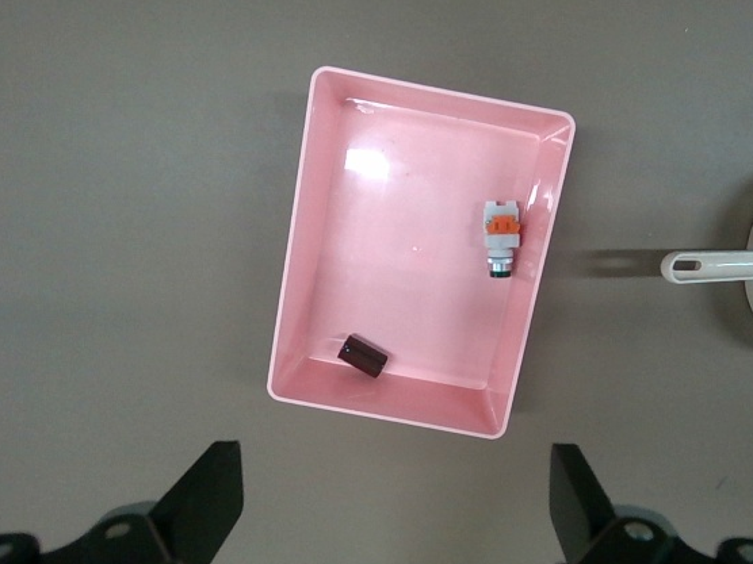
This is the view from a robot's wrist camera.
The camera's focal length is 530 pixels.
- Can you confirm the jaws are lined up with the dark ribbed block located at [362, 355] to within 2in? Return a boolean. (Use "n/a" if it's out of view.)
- False
